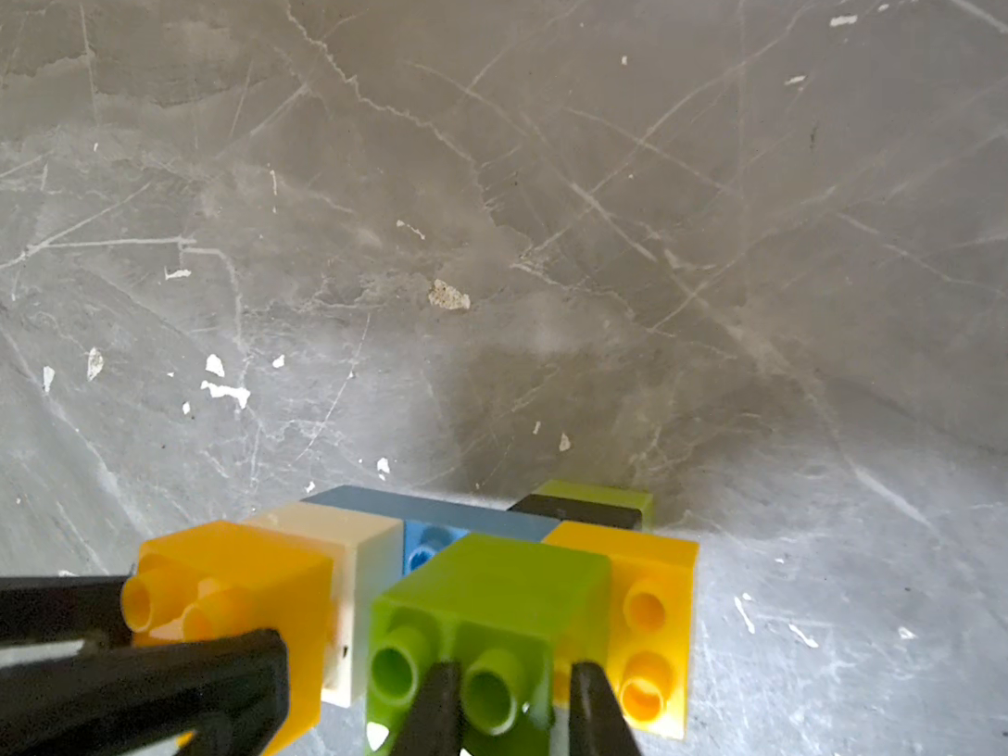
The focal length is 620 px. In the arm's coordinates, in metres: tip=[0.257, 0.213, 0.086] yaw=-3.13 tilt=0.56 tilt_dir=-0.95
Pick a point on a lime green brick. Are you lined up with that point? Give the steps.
Lime green brick: pixel (500, 606)
Going straight down, the gripper lands at: (513, 693)
Gap right in the image ≈ -0.001 m
Gap up in the image ≈ 0.014 m
Image right, in the arm's axes = (cos(yaw), sin(yaw)) = (cos(-3.13), sin(-3.13)) = (-1.000, -0.012)
Image up, in the arm's axes = (-sin(yaw), cos(yaw)) = (0.012, -1.000)
Move = gap right · image right + gap up · image up = -0.001 · (-1.000, -0.012) + 0.014 · (0.012, -1.000) = (0.001, -0.014) m
Target = tip + move = (0.257, 0.213) + (0.001, -0.014) = (0.258, 0.199) m
Length of the move = √(0.001² + (-0.014)²) = 0.014 m
Lined up (within 0.02 m)? 0.014 < 0.02, so yes
